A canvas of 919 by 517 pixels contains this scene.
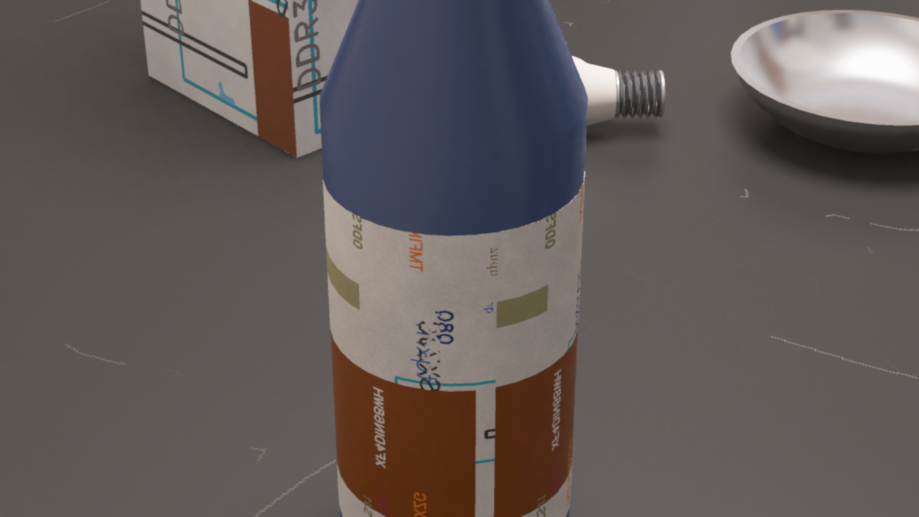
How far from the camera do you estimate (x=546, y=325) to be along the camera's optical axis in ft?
1.073

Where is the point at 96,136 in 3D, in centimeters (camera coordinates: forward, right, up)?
(56.3, -12.7, 4.3)

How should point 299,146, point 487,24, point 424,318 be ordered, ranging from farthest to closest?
1. point 299,146
2. point 424,318
3. point 487,24

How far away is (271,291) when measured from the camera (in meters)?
0.476

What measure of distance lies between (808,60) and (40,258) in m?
0.286

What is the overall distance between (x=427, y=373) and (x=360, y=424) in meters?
0.026

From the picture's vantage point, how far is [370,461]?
344 millimetres

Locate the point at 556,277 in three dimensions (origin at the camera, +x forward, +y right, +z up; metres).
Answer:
(0.323, 0.020, -0.004)

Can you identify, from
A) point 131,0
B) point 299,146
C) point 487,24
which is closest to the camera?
point 487,24

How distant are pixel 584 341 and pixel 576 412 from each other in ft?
0.111

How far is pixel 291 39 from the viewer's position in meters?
0.526

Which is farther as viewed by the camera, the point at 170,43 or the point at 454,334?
the point at 170,43

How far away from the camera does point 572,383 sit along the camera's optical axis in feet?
1.142

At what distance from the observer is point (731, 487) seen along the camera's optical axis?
0.399 m

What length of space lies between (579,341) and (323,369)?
7.2cm

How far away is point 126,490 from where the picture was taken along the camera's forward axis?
0.398 m

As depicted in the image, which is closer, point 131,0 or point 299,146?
point 299,146

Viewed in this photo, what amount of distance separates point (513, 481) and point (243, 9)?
0.252 m

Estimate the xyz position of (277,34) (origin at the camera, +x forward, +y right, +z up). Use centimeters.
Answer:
(53.0, -6.0, 7.4)

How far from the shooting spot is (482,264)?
0.311m

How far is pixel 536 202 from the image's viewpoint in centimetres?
30.9

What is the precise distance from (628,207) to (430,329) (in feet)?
0.697
